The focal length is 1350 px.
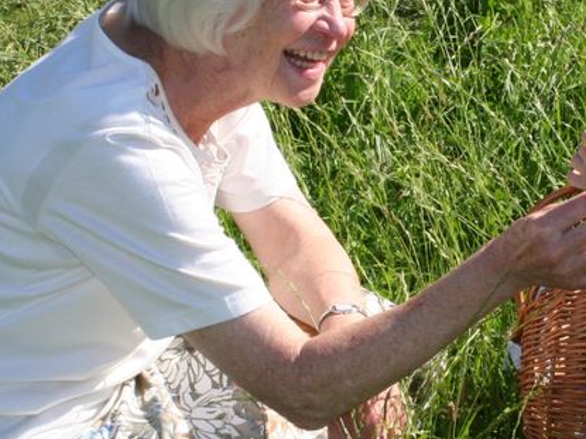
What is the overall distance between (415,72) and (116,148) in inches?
67.1

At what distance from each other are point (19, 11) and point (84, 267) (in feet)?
8.86

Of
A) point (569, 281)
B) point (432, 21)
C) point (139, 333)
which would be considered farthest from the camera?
point (432, 21)

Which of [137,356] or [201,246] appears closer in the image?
[201,246]

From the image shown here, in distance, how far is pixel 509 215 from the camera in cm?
305

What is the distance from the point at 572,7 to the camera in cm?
394

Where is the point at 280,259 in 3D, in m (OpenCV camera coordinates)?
(-0.03, 0.08, 2.84)

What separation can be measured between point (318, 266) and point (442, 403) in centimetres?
38

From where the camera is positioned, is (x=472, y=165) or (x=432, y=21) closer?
(x=472, y=165)

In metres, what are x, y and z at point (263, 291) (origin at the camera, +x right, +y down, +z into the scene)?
(-0.05, 0.12, 2.20)

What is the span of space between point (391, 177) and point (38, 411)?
111 cm

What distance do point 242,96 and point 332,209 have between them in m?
0.93

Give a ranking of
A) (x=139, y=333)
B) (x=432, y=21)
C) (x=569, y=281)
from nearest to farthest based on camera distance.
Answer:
(x=569, y=281), (x=139, y=333), (x=432, y=21)

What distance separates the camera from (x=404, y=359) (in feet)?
7.05

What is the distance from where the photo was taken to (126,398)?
8.36 feet

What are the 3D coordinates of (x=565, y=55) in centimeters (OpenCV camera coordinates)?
(73, -44, 355)

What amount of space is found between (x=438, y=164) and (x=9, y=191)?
125 cm

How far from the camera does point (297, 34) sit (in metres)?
2.31

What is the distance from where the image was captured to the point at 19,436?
2.38 meters

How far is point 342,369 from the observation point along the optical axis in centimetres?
217

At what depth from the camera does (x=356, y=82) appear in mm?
3745

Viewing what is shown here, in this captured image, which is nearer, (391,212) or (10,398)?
(10,398)

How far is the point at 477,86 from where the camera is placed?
3.65 m
